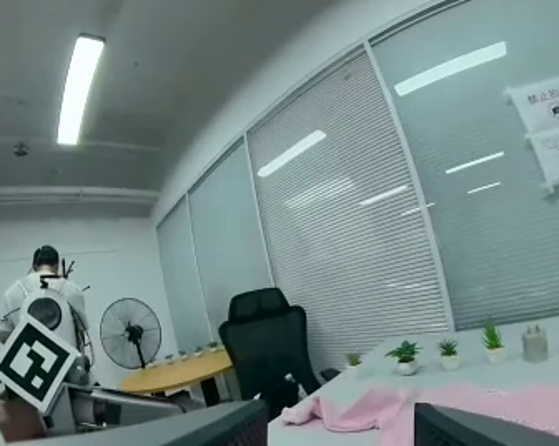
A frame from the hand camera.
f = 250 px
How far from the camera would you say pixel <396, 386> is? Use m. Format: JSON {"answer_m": 0.524}
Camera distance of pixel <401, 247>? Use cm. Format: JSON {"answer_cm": 109.6}
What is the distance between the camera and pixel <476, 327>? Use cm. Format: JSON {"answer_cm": 79.4}
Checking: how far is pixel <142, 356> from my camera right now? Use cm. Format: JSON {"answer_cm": 254.9}
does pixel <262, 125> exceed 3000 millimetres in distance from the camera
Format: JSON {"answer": false}
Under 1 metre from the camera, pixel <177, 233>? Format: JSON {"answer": false}
